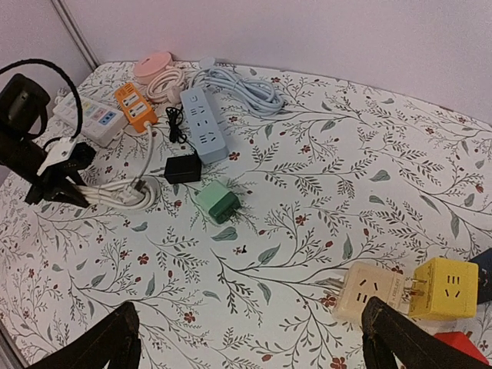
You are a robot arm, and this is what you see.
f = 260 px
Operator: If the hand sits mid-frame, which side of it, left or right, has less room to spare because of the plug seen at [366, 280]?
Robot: right
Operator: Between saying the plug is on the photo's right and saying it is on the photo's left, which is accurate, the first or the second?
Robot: the first
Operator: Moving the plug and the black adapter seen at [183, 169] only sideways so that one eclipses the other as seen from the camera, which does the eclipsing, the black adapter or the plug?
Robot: the plug
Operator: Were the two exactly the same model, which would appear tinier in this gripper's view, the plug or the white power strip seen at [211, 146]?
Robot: the white power strip
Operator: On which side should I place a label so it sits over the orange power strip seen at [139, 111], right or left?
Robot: left
